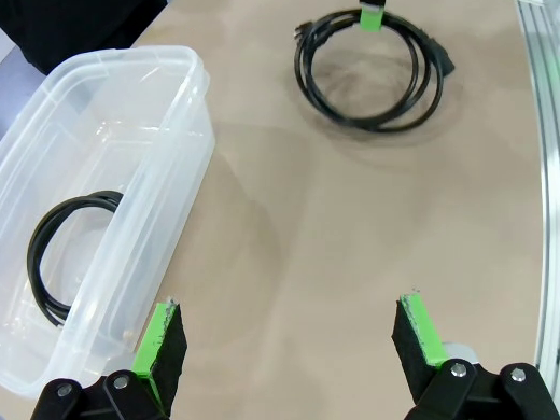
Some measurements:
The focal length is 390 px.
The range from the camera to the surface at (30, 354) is 320 mm.
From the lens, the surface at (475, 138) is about 381 mm away.
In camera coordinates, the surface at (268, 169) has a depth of 402 mm.
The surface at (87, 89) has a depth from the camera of 410 mm.
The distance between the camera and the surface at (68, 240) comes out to 393 mm.
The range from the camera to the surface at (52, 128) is 392 mm.
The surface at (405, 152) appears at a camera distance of 385 mm.
